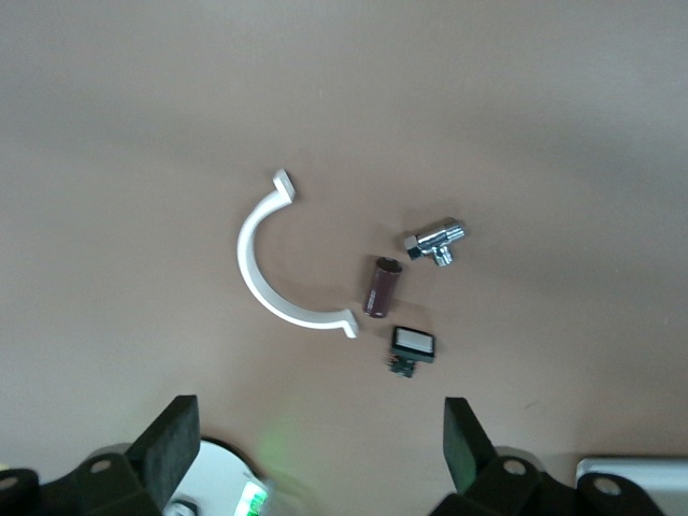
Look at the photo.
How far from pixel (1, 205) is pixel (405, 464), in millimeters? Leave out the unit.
621
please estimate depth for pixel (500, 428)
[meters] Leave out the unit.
0.545
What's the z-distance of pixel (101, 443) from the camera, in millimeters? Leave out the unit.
681
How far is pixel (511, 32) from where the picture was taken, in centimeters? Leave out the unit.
33.9
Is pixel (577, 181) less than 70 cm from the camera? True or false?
True
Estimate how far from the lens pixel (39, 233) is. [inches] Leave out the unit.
19.6
